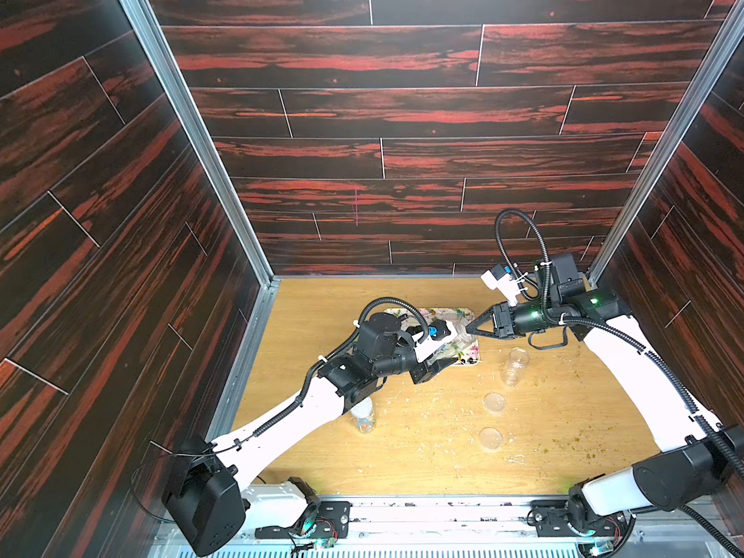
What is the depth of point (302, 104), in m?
0.805
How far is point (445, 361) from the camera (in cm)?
66.7
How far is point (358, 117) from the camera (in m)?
0.820
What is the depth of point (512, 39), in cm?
70.1
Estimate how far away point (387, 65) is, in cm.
73.1
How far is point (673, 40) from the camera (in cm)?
71.9
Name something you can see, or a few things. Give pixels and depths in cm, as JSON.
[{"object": "clear plastic jar lid", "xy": [495, 403], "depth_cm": 92.4}, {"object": "aluminium base rail", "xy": [400, 527], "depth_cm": 75.0}]
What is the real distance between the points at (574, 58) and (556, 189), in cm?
32.0
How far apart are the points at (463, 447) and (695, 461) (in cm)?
53.0
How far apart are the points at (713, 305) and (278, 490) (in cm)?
96.8
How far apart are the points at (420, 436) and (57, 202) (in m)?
0.826
